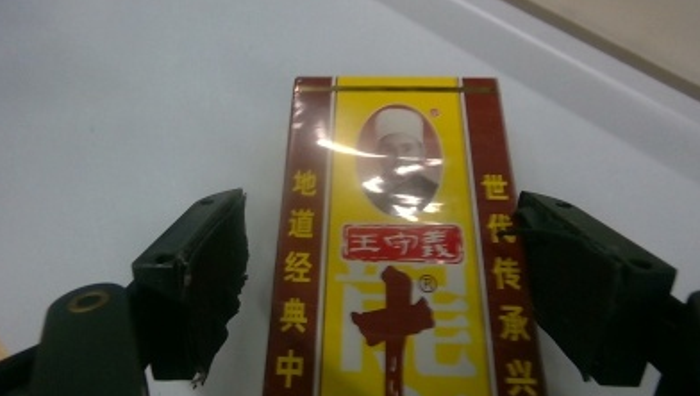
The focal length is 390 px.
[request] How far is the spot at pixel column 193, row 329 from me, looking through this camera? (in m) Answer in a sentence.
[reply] From the look of it, the spot at pixel column 193, row 329 is 0.067 m from the camera.
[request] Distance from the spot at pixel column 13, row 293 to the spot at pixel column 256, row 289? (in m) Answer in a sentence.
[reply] The 3D distance between the spot at pixel column 256, row 289 and the spot at pixel column 13, row 293 comes to 0.073 m.
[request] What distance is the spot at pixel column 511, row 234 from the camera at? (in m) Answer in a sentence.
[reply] Along the camera's viewing axis, the spot at pixel column 511, row 234 is 0.091 m out.
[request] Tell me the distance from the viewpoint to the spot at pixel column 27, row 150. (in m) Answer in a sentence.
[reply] The spot at pixel column 27, row 150 sits 0.131 m from the camera.
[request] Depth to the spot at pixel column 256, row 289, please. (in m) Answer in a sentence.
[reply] Measured from the camera, the spot at pixel column 256, row 289 is 0.111 m away.
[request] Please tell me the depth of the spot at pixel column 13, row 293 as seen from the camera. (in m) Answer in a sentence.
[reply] In camera coordinates, the spot at pixel column 13, row 293 has a depth of 0.111 m.
